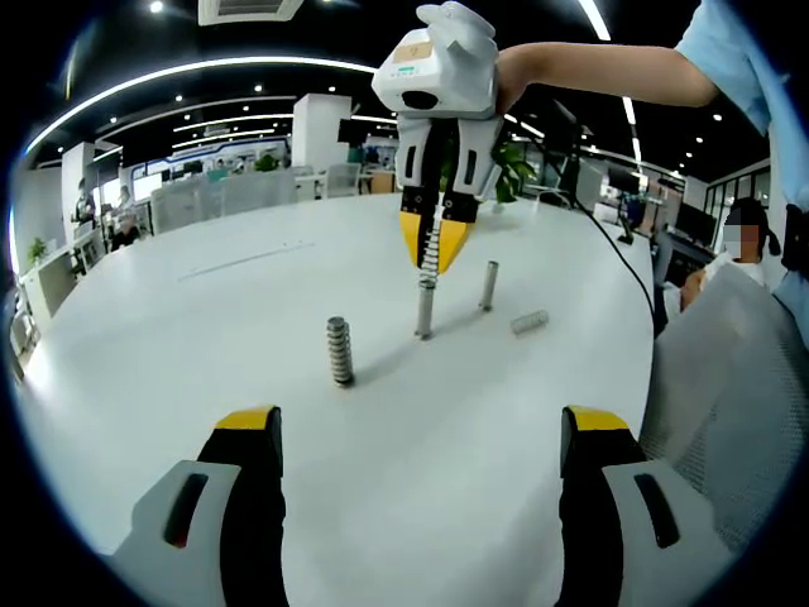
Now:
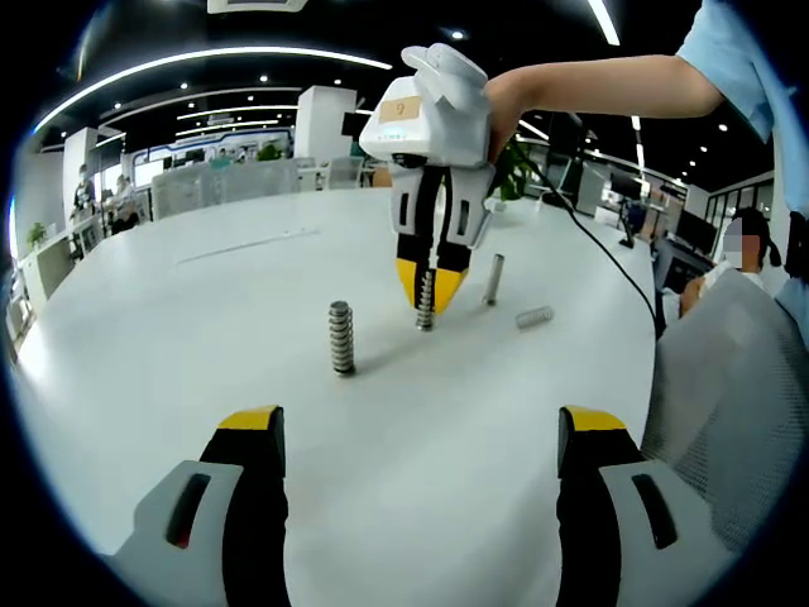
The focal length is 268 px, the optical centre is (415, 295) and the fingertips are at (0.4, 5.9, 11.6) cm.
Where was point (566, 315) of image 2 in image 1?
[563, 317]
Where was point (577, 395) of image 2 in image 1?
[573, 398]
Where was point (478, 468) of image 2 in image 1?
[477, 474]
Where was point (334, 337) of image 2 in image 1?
[332, 350]
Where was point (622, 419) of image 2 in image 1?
[624, 419]
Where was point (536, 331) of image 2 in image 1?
[532, 335]
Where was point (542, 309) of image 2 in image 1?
[538, 313]
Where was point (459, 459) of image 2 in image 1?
[457, 465]
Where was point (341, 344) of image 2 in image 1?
[340, 357]
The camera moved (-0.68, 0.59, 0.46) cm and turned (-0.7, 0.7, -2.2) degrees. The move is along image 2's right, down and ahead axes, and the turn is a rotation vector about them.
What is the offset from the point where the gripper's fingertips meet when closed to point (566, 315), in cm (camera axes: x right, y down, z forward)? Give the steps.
Match in image 1: (563, 317)
Lens distortion: too large to triangulate
Estimated depth ~ 29.5 cm
Right of the camera ~ 18.9 cm
Down from the camera ~ 2.6 cm
Offset = (right, down, depth) - fingertips = (18.9, 2.6, 29.5) - (0.4, 5.9, 11.6) = (18.5, -3.3, 17.9) cm
Is that point where the fingertips would close? no
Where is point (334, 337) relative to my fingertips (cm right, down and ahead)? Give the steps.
Match in image 1: (332, 350)
Lens distortion: small
Corrected for the turn = (332, 350) rotated by (0.7, -0.7, 2.2) degrees = (327, 344)
Shift in x = 327 - 334 = -7 px, too small to triangulate
Estimated depth ~ 16.8 cm
Right of the camera ~ -5.3 cm
Down from the camera ~ 2.7 cm
Offset = (right, down, depth) - fingertips = (-5.3, 2.7, 16.8) - (0.4, 5.9, 11.6) = (-5.7, -3.2, 5.2) cm
Is that point where the fingertips would close? no
